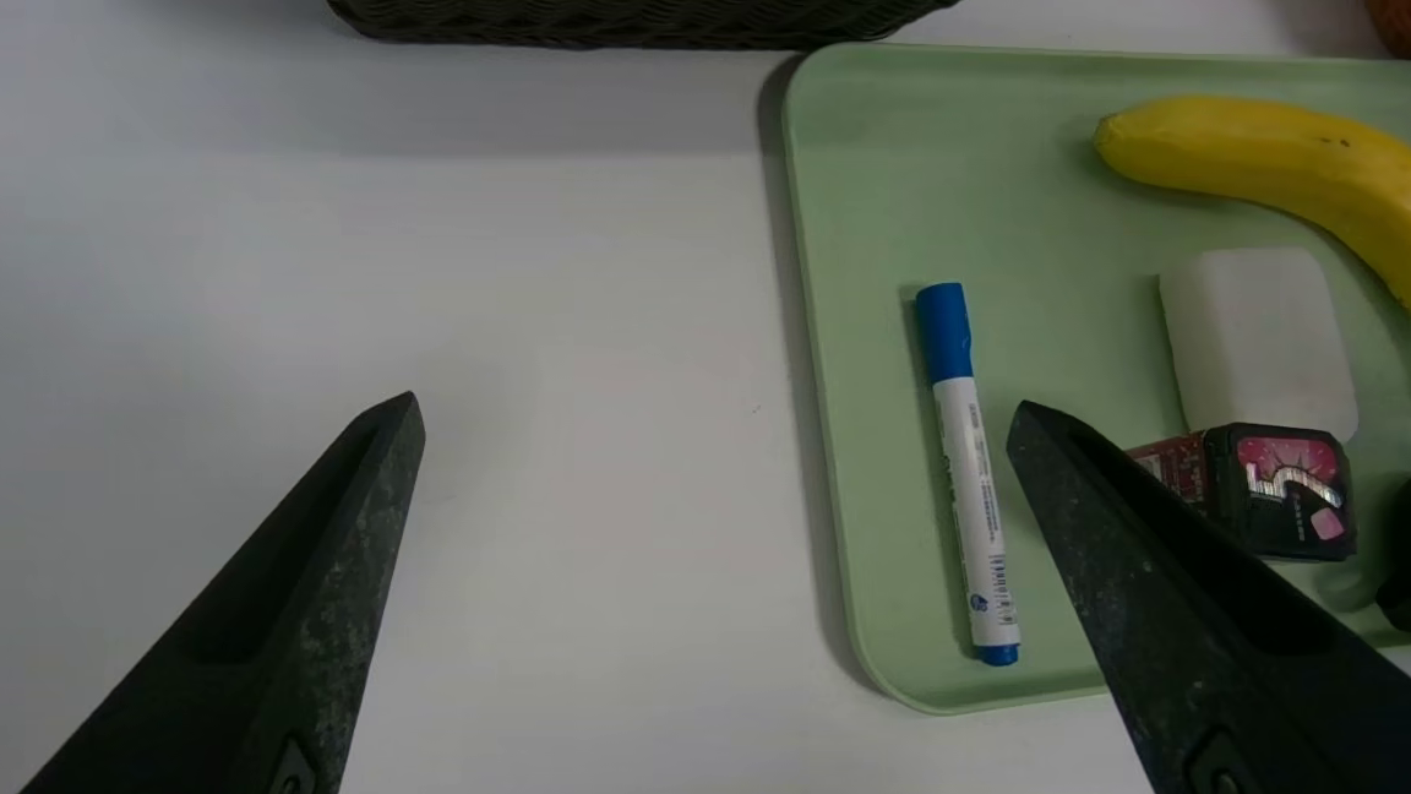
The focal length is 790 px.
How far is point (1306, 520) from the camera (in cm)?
23.6
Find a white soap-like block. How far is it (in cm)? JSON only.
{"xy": [1248, 302], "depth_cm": 31.3}
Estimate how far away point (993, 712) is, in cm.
29.4
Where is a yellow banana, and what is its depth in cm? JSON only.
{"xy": [1275, 155], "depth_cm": 32.4}
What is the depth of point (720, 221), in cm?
31.5
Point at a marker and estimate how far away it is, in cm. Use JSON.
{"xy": [938, 302], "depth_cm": 30.5}
